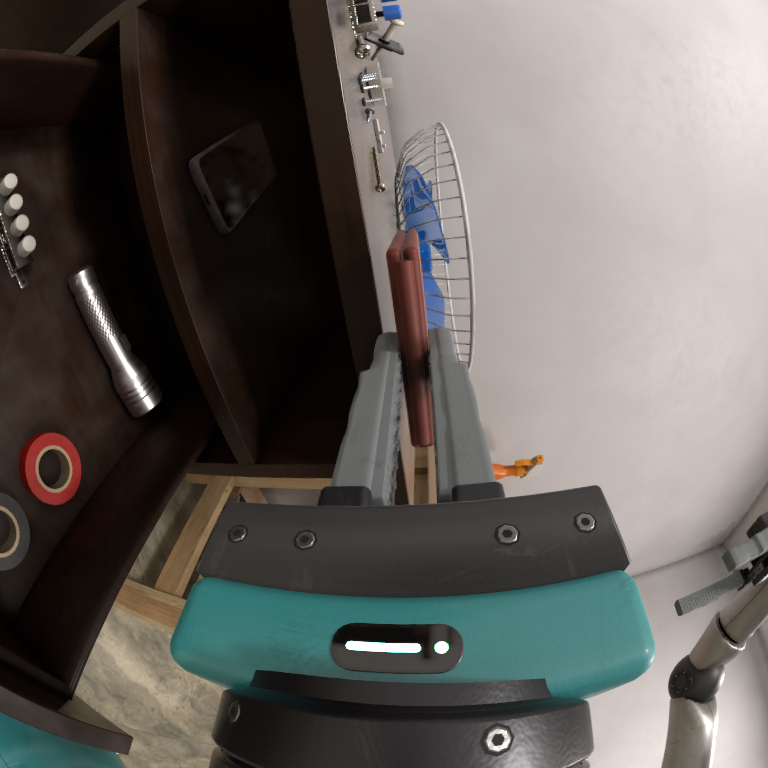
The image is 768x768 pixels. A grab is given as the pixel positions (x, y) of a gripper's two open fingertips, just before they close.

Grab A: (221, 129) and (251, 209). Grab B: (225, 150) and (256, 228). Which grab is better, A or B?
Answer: A

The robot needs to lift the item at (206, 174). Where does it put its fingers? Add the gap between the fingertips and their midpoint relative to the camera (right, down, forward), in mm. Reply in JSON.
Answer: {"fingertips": [[222, 129], [253, 207]], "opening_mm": 90, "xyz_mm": [-139, -205, 259]}

